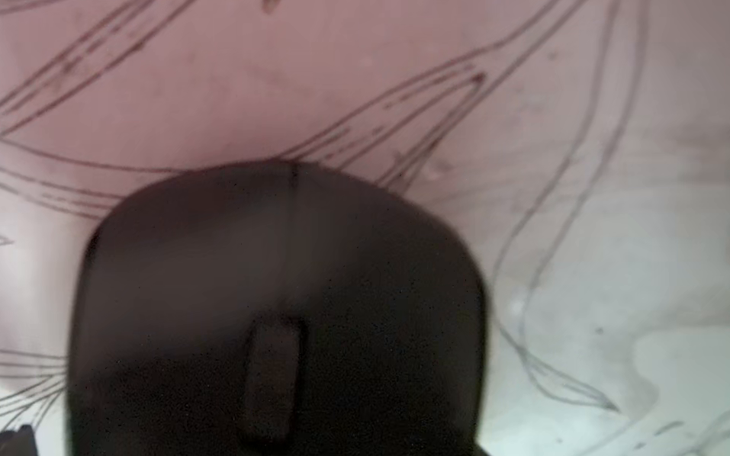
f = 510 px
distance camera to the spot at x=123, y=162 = 7.1 centimeters.
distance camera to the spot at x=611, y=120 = 7.7 centimeters.
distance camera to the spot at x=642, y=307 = 9.6 centimeters.
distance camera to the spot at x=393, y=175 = 7.8 centimeters.
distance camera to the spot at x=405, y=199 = 8.0 centimeters.
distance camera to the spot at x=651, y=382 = 10.5 centimeters.
